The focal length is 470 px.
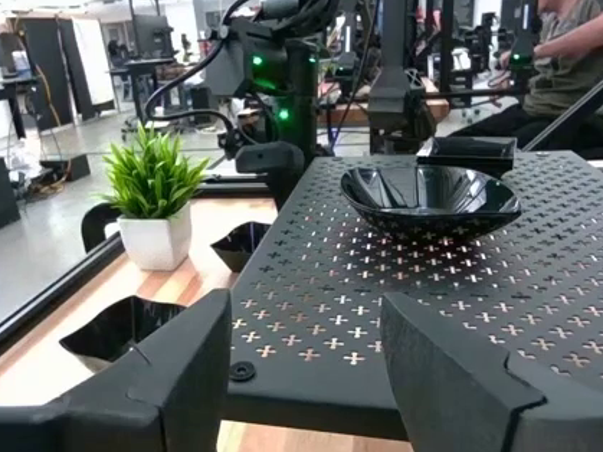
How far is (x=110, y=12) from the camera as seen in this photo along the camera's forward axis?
175.36 inches

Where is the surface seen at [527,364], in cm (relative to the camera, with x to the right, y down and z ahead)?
(3.5, 2.1, 7.3)

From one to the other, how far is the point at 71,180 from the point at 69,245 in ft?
5.659

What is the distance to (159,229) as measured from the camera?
21.58 inches

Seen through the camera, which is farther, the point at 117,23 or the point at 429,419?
the point at 117,23

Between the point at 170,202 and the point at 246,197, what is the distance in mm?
312

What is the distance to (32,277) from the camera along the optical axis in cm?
271.0

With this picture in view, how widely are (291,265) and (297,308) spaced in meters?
0.043

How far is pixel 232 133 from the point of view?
53.9 cm

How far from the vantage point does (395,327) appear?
0.098m

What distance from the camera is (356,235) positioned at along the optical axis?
0.924 ft

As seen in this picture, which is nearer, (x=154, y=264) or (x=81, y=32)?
(x=154, y=264)

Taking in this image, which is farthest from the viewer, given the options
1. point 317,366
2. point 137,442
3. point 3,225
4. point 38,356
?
point 3,225

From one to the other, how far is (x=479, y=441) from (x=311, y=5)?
494mm

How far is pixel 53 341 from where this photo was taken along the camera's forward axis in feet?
1.448

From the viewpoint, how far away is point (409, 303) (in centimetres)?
9.9

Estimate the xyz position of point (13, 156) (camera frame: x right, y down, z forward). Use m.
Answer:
(-2.697, -0.655, 4.186)

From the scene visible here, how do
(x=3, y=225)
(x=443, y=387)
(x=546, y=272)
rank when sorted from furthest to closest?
(x=3, y=225) > (x=546, y=272) > (x=443, y=387)

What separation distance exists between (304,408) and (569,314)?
0.115m

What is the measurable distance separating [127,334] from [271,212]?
37.7 centimetres

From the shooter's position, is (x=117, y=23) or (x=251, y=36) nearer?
(x=251, y=36)

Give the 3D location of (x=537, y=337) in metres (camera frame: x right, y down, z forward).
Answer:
(0.090, 0.043, 0.181)

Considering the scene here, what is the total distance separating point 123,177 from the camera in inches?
21.04
